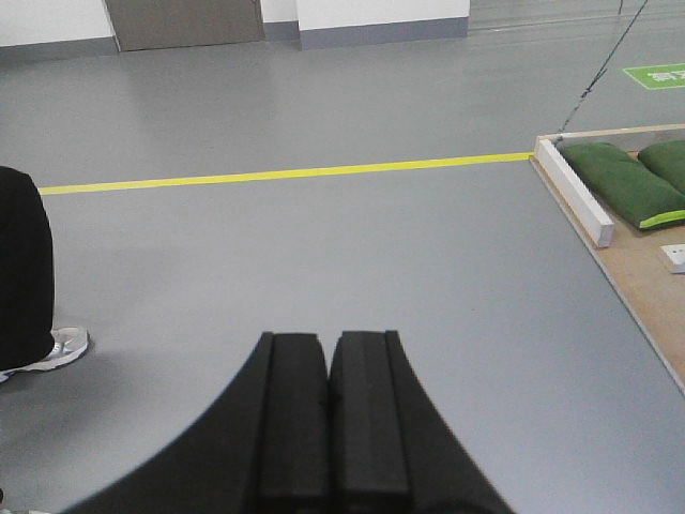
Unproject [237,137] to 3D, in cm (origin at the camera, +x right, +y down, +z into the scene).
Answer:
(-39.1, -40.7, 226.3)

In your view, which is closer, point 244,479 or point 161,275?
point 244,479

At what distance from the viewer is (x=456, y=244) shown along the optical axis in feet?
5.05

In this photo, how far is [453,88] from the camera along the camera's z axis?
2.48 m

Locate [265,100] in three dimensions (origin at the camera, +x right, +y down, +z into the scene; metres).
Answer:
(-0.305, -0.645, 2.574)

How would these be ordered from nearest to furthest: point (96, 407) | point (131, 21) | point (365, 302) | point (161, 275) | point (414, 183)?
point (96, 407) → point (365, 302) → point (161, 275) → point (414, 183) → point (131, 21)

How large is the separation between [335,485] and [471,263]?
1.44 m

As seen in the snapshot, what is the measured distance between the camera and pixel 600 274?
1390 mm

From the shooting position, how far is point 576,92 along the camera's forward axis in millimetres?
2314

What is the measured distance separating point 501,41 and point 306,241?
1.98 meters

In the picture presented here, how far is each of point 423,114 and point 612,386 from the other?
4.744 feet

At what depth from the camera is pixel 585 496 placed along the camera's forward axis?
0.94 meters

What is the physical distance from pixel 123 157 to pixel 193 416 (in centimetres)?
139.3

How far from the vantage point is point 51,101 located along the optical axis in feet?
9.25

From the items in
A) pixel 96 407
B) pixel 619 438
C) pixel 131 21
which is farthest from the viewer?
pixel 131 21

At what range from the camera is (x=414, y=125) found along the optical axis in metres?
2.20

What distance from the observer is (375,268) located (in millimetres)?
1492

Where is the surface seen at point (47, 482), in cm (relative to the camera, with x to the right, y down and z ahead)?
(-55.9, 49.6, 106.1)

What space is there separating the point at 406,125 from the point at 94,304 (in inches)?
54.17

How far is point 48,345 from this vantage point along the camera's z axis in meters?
1.26

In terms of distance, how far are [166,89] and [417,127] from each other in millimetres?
1416

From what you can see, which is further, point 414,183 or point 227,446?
point 414,183

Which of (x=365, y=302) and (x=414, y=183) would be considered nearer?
(x=365, y=302)
